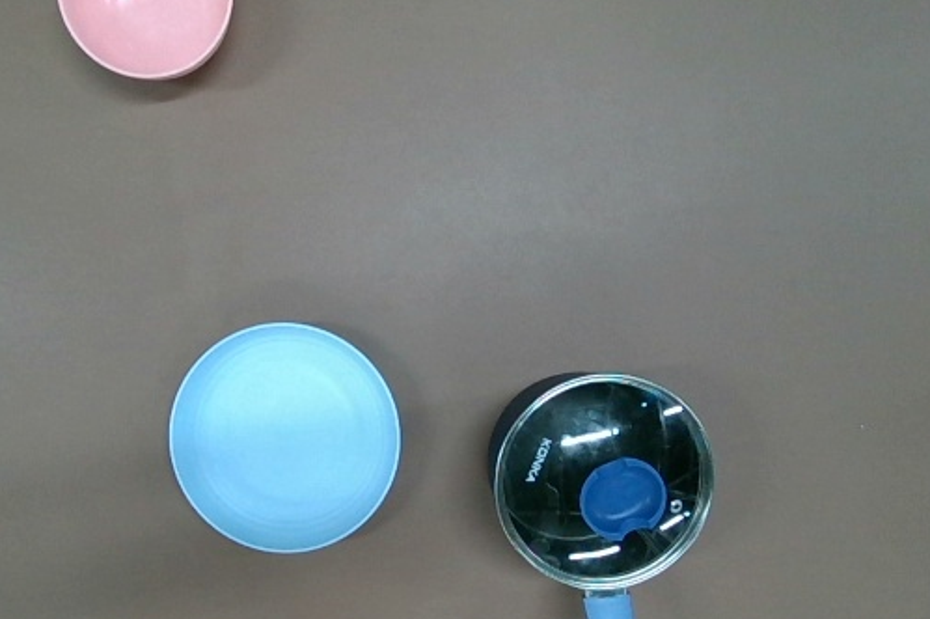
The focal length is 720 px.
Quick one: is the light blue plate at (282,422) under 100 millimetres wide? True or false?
False
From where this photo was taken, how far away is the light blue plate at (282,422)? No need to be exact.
About 0.64 metres from the camera.
